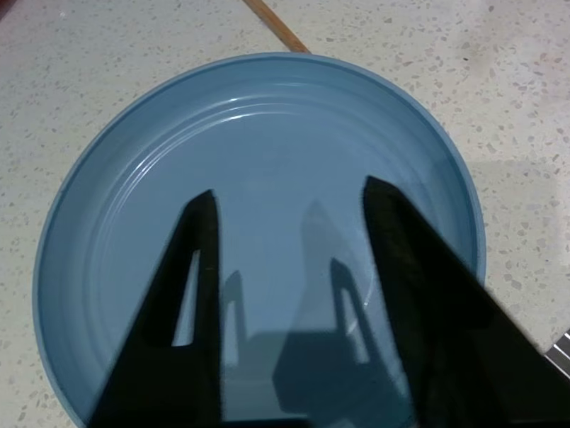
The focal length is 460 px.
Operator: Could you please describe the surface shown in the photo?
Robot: A pale, speckled countertop
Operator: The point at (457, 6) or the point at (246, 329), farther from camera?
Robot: the point at (457, 6)
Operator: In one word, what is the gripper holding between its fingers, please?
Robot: Nothing
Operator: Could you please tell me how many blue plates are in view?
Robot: One blue plate
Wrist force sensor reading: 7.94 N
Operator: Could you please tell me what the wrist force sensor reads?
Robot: The wrist force sensor reads 7.94 N.
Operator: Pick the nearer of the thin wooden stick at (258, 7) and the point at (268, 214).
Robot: the point at (268, 214)
